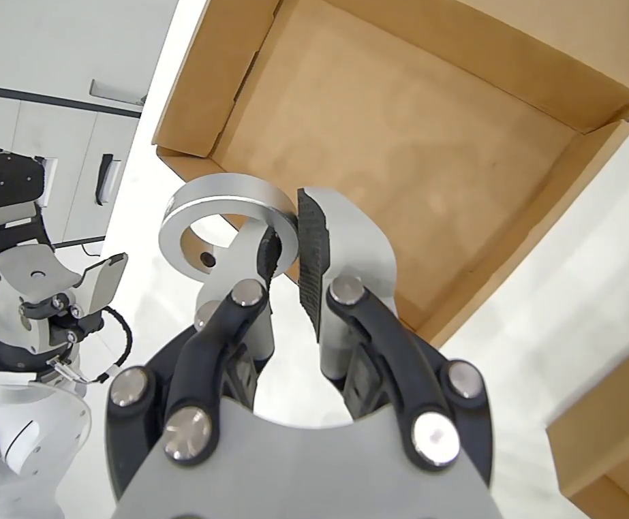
Query: Can you tell if the spot at pixel (114, 215) is more than 1 m away from the camera? True or false?
Result: False
Query: Please tell me the depth of the spot at pixel (58, 366) as seen from the camera. Answer in metres. No need to be exact. Just the number.
Result: 0.26
Query: Please tell me the depth of the spot at pixel (127, 41) as seen from the camera. Answer in metres. No need to be exact. Just the number.
Result: 0.54
Query: Tell me how far into the scene the spot at pixel (357, 122) sits, measured from the camera. Answer in metres. No need to be exact. Just the number.
Result: 0.29
Query: For this photo, is the spot at pixel (54, 346) or the spot at pixel (538, 485) closer to the camera?
Result: spot at pixel (54, 346)
Query: Estimate the real-world distance between the spot at pixel (127, 41) and the spot at pixel (58, 366). Answer in metres. No need to be exact. Just the number.
Result: 0.58
